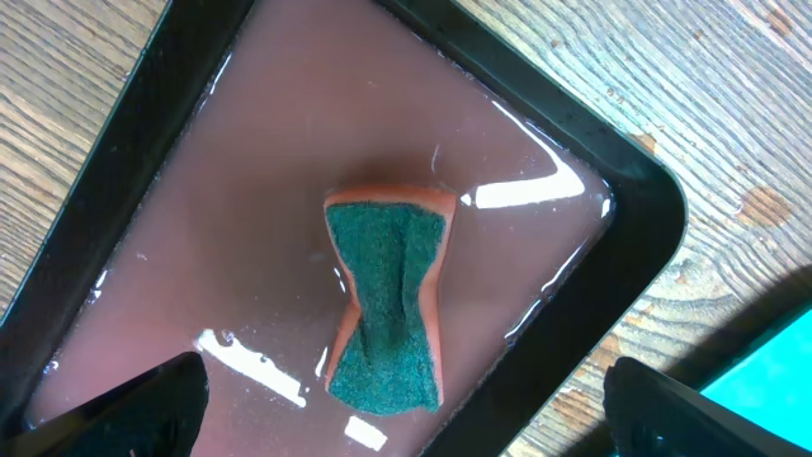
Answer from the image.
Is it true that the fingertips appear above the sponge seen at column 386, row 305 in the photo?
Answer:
no
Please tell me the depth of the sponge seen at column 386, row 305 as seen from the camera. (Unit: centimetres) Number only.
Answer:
16.3
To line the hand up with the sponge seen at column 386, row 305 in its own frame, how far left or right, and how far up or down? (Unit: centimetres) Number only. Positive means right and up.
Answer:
-0.8, -2.6
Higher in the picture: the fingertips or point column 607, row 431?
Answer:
the fingertips
